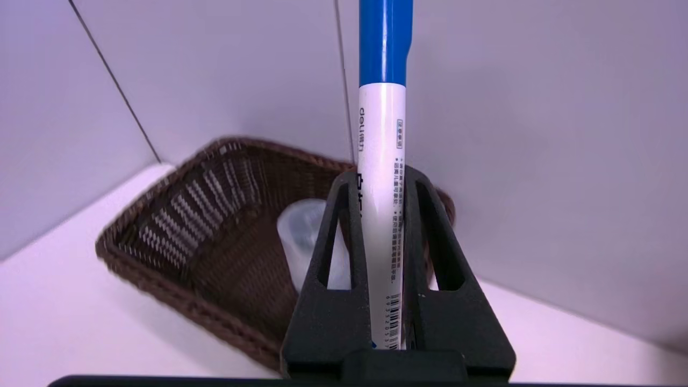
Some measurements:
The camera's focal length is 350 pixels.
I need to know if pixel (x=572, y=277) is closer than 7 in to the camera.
No
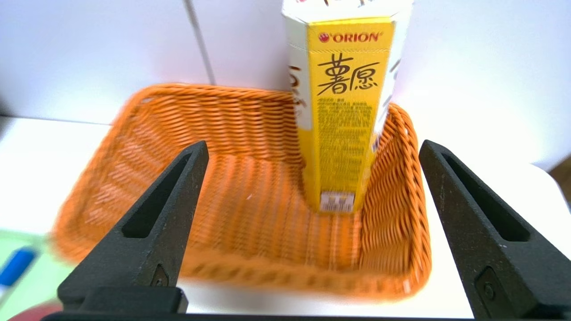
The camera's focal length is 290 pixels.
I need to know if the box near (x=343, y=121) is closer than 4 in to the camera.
No
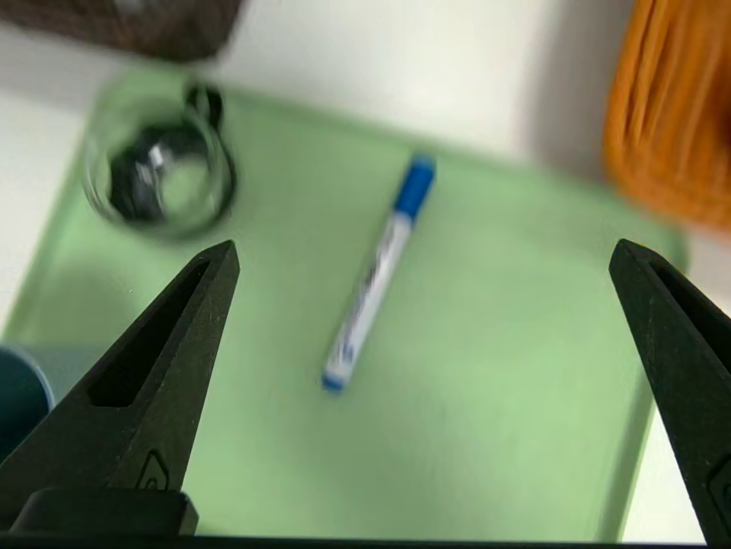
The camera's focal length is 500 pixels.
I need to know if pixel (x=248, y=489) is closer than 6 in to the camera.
No
